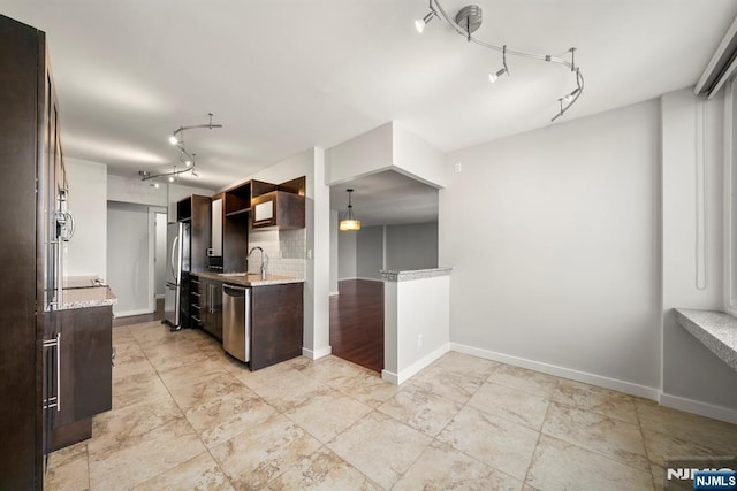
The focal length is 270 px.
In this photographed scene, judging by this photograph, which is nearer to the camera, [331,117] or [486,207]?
[331,117]

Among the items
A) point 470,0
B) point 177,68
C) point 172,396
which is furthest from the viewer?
point 172,396

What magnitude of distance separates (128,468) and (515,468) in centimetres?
226

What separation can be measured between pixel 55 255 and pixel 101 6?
4.63 feet

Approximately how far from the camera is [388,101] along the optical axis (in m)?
2.38

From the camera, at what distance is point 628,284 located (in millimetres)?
2422

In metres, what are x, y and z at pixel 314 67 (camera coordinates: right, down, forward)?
(-0.39, -1.29, 1.95)

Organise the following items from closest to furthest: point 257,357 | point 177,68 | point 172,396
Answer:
point 177,68 < point 172,396 < point 257,357

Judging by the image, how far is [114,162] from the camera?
4.00m

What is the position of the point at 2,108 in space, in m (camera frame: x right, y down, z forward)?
(-1.37, -0.51, 1.01)

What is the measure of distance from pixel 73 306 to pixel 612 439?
3.69 m

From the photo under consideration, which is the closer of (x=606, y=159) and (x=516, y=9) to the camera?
(x=516, y=9)

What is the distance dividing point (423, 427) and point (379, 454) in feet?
1.37

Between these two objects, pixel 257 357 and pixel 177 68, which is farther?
pixel 257 357

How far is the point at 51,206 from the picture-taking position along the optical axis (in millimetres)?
1529

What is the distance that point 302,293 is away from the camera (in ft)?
11.2

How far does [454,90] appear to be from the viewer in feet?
7.25

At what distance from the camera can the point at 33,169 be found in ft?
3.48

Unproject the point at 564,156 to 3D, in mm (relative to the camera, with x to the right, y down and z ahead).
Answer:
(1974, -892, 2723)

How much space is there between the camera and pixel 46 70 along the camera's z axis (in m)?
1.21

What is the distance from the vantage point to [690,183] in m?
2.14

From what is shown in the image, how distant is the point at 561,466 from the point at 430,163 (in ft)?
9.38

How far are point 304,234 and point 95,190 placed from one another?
3.36 metres
